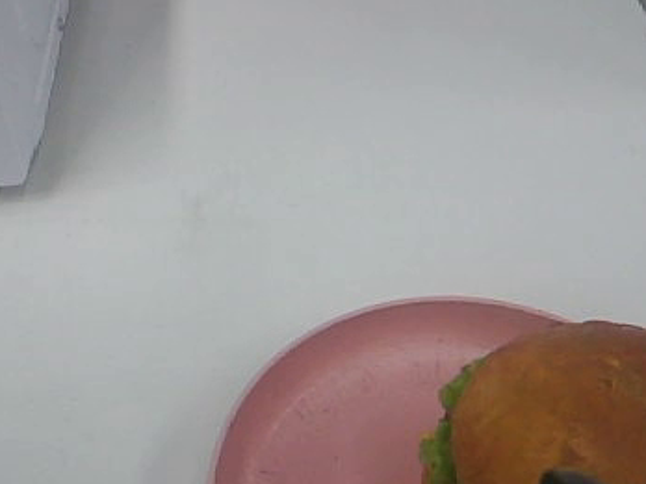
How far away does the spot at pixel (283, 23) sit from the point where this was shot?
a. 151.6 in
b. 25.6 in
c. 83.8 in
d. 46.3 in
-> b
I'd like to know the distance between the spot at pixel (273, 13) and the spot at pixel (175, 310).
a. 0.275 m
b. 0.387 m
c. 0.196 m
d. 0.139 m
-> a
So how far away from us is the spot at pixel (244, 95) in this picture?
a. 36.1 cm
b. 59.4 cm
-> b
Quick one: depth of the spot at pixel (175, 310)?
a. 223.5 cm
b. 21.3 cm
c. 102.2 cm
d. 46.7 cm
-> d
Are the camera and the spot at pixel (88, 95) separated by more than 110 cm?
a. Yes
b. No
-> b
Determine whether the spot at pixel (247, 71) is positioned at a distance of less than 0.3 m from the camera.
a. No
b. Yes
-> a
